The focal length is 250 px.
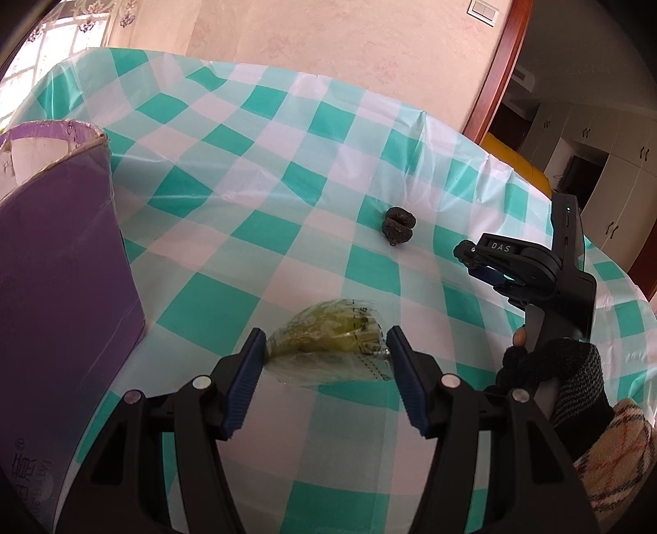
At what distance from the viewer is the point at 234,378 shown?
0.240 ft

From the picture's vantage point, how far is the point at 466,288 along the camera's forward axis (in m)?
0.285

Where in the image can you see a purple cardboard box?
(53, 267)

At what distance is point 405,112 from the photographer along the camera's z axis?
0.318 metres

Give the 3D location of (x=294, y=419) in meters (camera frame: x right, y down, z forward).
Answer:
(-0.019, 0.084, 0.124)

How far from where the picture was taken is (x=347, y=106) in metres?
0.323

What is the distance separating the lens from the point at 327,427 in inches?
4.96

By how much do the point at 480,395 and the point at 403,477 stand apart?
0.092 m

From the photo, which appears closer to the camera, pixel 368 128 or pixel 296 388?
pixel 296 388

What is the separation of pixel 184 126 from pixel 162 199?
0.102 m

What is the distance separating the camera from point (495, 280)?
0.248 m

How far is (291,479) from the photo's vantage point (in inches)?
3.82

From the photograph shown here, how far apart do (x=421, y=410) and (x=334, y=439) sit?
8.2 centimetres

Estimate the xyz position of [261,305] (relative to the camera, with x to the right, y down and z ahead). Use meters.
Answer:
(-0.048, 0.026, 0.179)

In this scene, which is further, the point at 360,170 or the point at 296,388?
the point at 360,170

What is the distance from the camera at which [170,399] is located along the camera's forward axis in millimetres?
65

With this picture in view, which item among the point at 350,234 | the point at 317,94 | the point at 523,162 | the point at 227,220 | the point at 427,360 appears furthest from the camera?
the point at 523,162

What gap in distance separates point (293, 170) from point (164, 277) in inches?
8.66
